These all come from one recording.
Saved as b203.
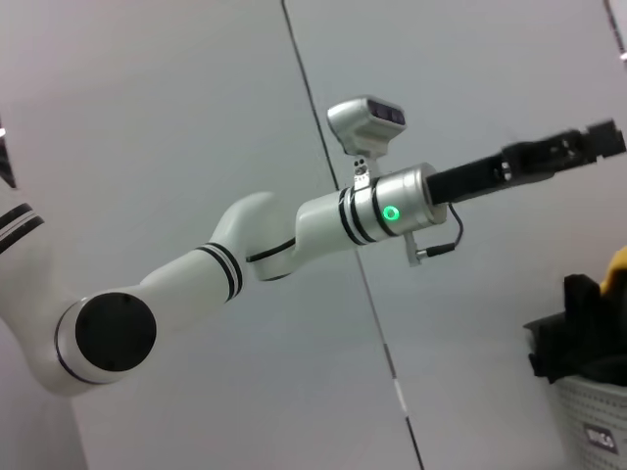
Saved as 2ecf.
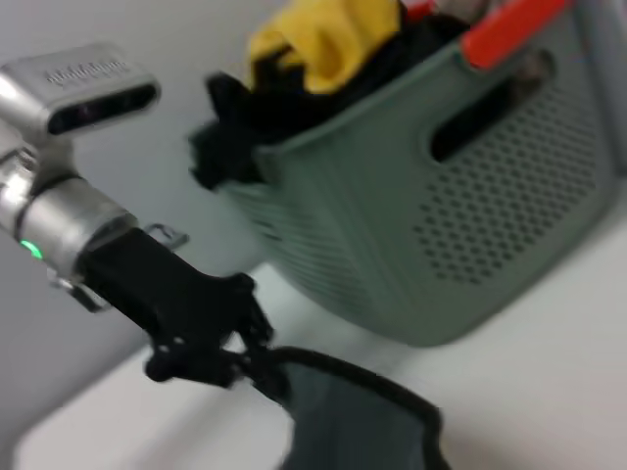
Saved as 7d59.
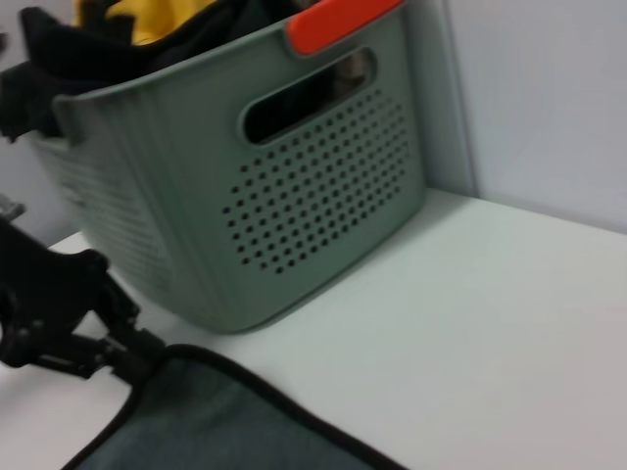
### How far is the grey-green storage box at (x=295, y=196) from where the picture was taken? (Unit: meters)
0.543 m

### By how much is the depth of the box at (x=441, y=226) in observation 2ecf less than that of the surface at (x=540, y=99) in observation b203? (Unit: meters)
0.212 m

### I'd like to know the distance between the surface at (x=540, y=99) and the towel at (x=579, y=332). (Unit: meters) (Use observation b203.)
0.296 m

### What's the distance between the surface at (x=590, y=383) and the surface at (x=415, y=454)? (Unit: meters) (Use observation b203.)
0.245 m

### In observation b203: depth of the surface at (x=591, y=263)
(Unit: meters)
0.726 m

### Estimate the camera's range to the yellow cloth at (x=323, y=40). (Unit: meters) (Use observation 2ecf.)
0.459 m

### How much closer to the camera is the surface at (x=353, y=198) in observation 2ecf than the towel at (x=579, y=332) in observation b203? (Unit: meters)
0.119 m

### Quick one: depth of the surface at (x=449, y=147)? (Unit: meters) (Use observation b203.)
0.738 m

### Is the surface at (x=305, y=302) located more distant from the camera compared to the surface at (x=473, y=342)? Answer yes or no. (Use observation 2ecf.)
yes

